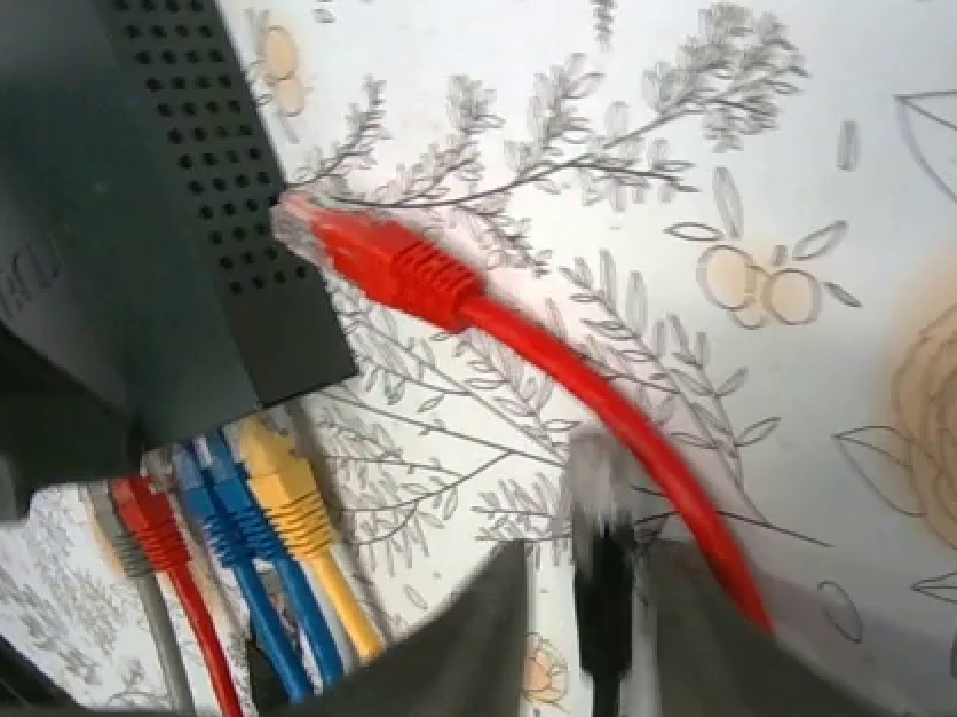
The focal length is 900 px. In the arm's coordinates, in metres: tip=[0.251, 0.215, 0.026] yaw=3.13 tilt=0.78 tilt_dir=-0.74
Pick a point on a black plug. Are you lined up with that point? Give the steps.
Black plug: pixel (603, 541)
Going straight down, the gripper lands at: (609, 550)
Offset right in the picture ~ -0.002 m
Offset up in the picture ~ 0.001 m
Picture right, in the arm's axes = (cos(yaw), sin(yaw)) = (cos(3.13), sin(3.13)) = (-1.000, 0.012)
Picture up, in the arm's axes = (-sin(yaw), cos(yaw)) = (-0.012, -1.000)
Move = offset right * picture right + offset up * picture up = -0.002 * (-1.000, 0.012) + 0.001 * (-0.012, -1.000) = (0.002, -0.001) m
Goal = tip + move = (0.251, 0.215) + (0.002, -0.001) = (0.253, 0.214) m
Distance to move = sqrt(0.002**2 + (-0.001)**2) = 0.002 m
Lined up (within 0.02 m)? 0.002 < 0.02, so yes
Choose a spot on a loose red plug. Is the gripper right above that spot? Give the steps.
Loose red plug: pixel (381, 262)
Going straight down, the gripper lands at: (609, 550)
Offset right in the picture ~ -0.048 m
Offset up in the picture ~ 0.044 m
Picture right, in the arm's axes = (cos(yaw), sin(yaw)) = (cos(3.13), sin(3.13)) = (-1.000, 0.012)
Picture up, in the arm's axes = (-sin(yaw), cos(yaw)) = (-0.012, -1.000)
Move = offset right * picture right + offset up * picture up = -0.048 * (-1.000, 0.012) + 0.044 * (-0.012, -1.000) = (0.047, -0.045) m
Goal = tip + move = (0.251, 0.215) + (0.047, -0.045) = (0.298, 0.170) m
Distance to move = sqrt(0.047**2 + (-0.045)**2) = 0.065 m
Lined up (within 0.02 m)? 0.065 >= 0.02, so no
